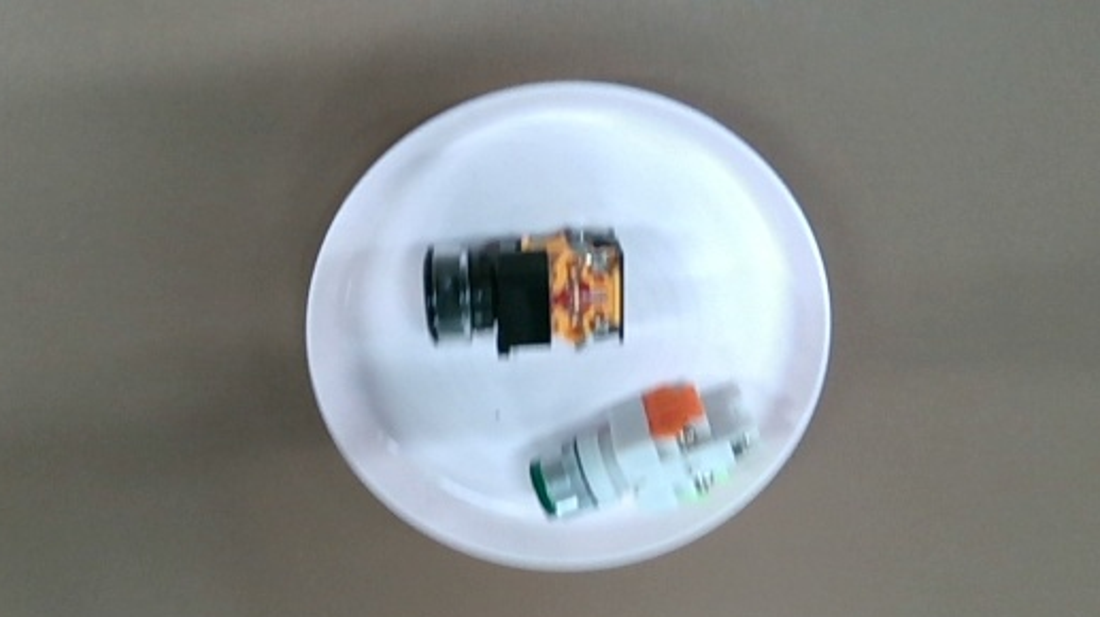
From what you can see, is the plate seen at (426, 184) too wide to fit between fingers opened to 20 inches? Answer: No.
Which vertical direction in the image is the plate seen at (426, 184) from the switch? Answer up or down. Answer: Up.
